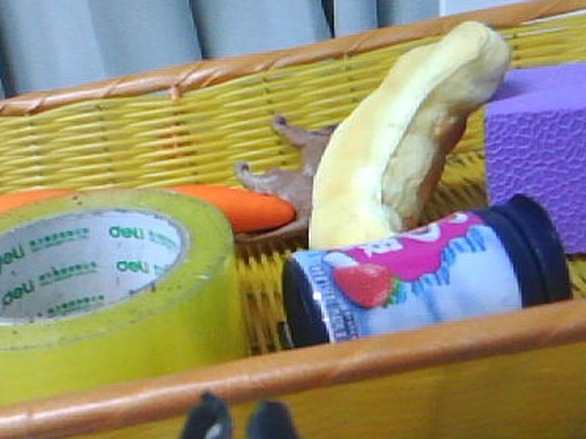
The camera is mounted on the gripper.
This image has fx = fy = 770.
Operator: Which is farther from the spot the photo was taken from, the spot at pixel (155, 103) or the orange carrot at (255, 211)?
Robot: That would be the spot at pixel (155, 103).
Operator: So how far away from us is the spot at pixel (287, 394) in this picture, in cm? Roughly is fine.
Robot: 16 cm, roughly.
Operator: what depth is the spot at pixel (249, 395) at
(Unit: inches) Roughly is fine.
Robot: About 6 in from the camera.
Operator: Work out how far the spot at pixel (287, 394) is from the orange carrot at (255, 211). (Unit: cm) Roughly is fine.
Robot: Roughly 18 cm in a straight line.
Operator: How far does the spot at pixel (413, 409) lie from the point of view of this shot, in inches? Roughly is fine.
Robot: 7 in or so.
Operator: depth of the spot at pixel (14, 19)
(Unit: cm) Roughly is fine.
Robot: I'd say 59 cm.
